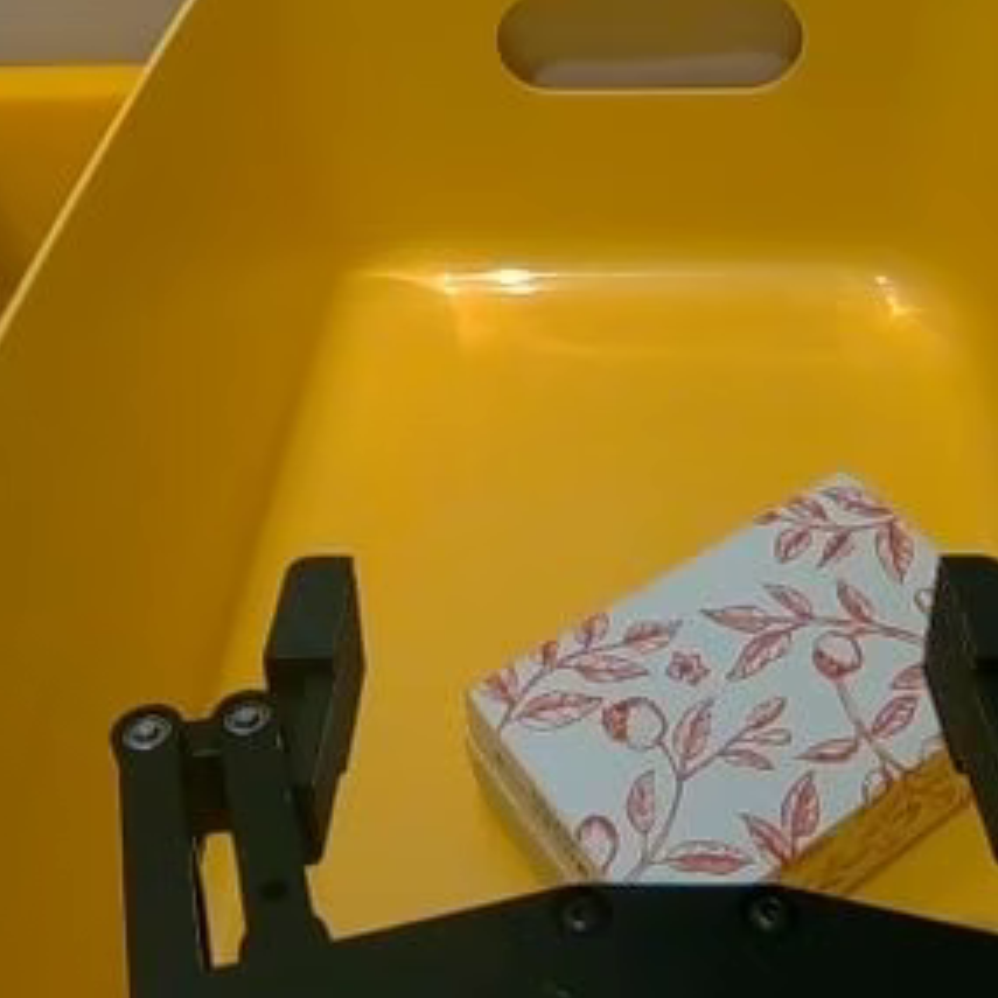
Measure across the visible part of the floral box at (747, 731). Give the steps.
True size ≈ 6.2 cm
Endpoints: (659, 576), (815, 850)
Size in the image = √((815 - 659)² + (850 - 576)²) = 315 px
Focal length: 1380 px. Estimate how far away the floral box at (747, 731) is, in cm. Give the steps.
Distance from the camera = focal length · true size / size in the image = 1380 · 6.2 / 315 = 27.2 cm
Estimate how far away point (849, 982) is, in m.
0.11
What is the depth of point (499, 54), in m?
0.37
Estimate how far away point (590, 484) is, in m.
0.35
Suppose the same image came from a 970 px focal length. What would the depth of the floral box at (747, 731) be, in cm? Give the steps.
Distance from the camera = focal length · true size / size in the image = 970 · 6.2 / 315 = 19.1 cm
